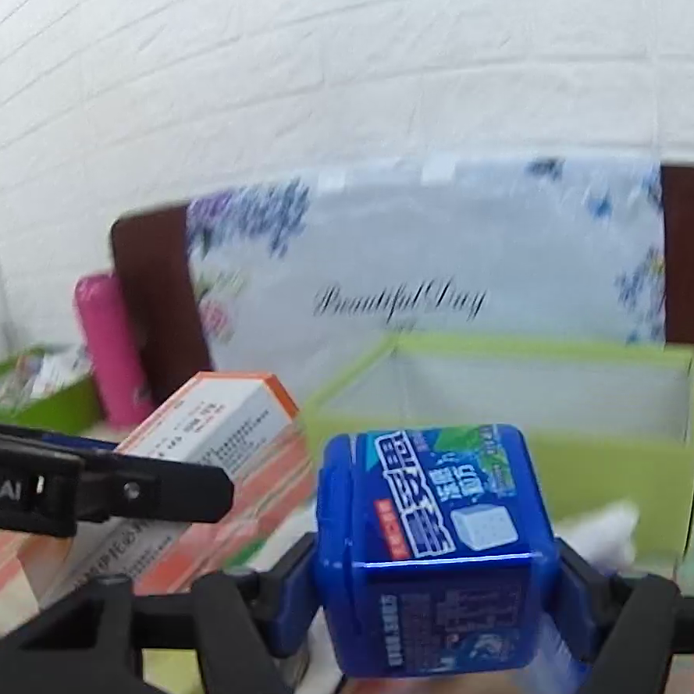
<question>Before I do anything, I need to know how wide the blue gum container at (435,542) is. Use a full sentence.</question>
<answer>In reality, the blue gum container at (435,542) is 1.9 inches wide.</answer>
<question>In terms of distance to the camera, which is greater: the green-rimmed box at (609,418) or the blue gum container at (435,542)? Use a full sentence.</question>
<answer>Between the green-rimmed box at (609,418) and the blue gum container at (435,542), the one lying at greater depth is the green-rimmed box.</answer>
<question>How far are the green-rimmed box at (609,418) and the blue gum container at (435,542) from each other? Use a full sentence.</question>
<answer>The green-rimmed box at (609,418) and the blue gum container at (435,542) sit about 15.8 inches from each other.</answer>
